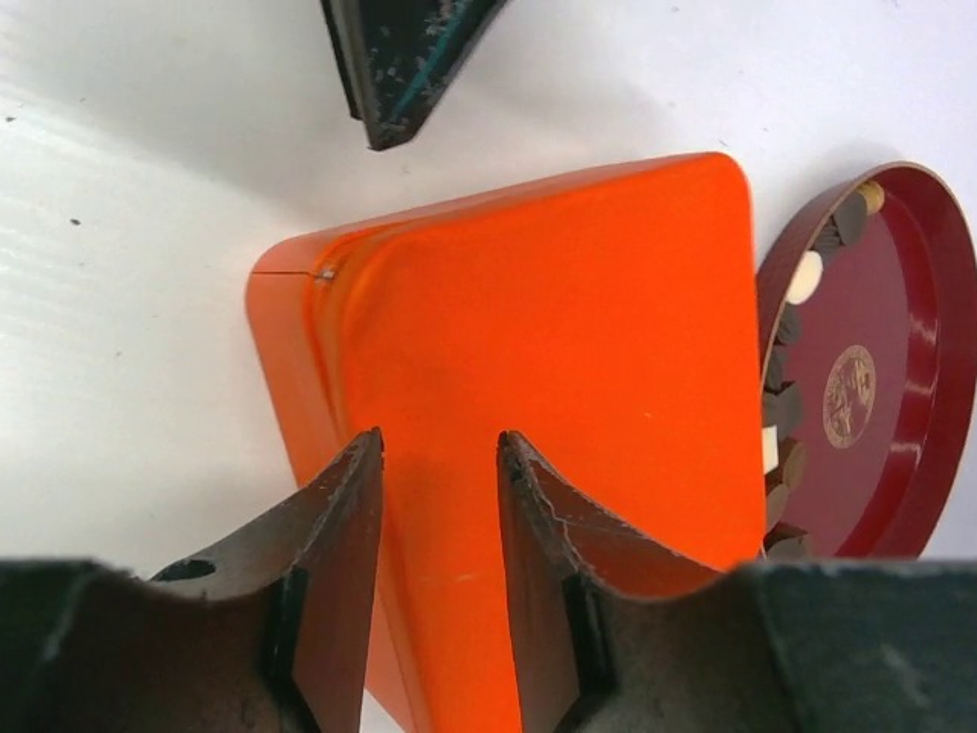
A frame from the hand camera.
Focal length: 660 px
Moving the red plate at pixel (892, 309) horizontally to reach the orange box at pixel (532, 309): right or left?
left
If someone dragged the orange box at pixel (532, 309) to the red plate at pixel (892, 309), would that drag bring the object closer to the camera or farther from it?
farther
